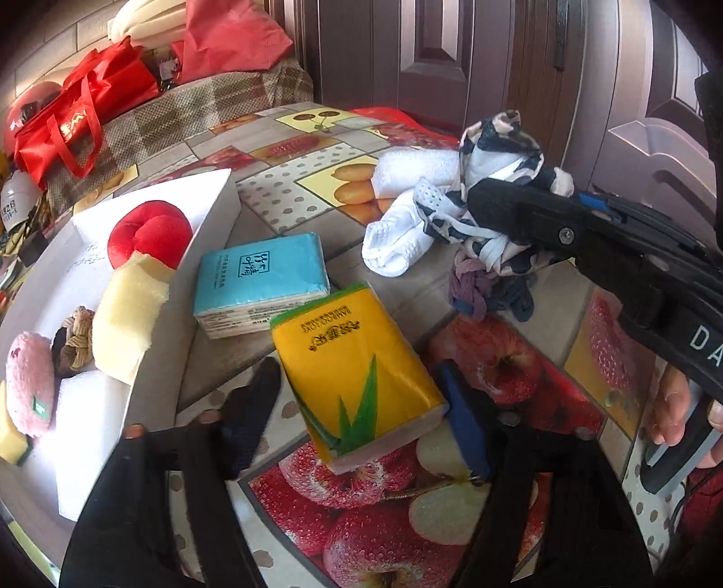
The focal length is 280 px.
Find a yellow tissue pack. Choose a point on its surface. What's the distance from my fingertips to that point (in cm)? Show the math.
Where the fingertips would meet: at (357, 368), depth ~ 13.1 cm
Yellow tissue pack: at (357, 384), depth ~ 9.5 cm
Ahead = object depth - fingertip depth = 9.5 - 13.1 = -3.6 cm
Right of the fingertips ~ 0.0 cm
Down from the fingertips ~ -0.3 cm
Total distance = sqrt(ahead**2 + right**2 + down**2) = sqrt((-3.6)**2 + 0.0**2 + (-0.3)**2) = 3.6 cm
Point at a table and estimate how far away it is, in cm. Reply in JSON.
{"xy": [289, 190], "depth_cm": 25.4}
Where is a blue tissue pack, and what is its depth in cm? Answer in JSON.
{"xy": [262, 282], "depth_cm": 13.5}
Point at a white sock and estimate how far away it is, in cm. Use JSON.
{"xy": [393, 246], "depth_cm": 15.5}
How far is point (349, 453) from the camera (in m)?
0.08
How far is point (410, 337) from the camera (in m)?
0.15
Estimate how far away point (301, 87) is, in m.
0.56
